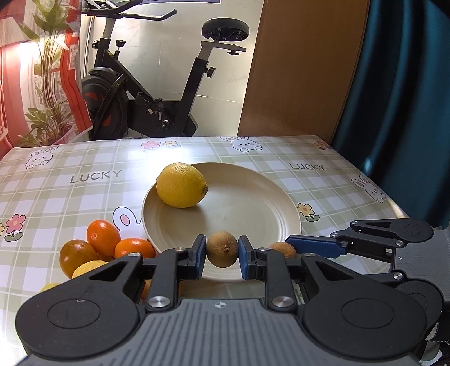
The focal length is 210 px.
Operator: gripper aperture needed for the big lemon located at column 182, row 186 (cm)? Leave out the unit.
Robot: 5.7
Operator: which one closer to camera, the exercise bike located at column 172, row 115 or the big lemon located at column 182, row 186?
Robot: big lemon
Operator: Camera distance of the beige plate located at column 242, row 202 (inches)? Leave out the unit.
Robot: 11.5
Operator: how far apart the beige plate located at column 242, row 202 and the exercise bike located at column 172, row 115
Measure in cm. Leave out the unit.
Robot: 85.6
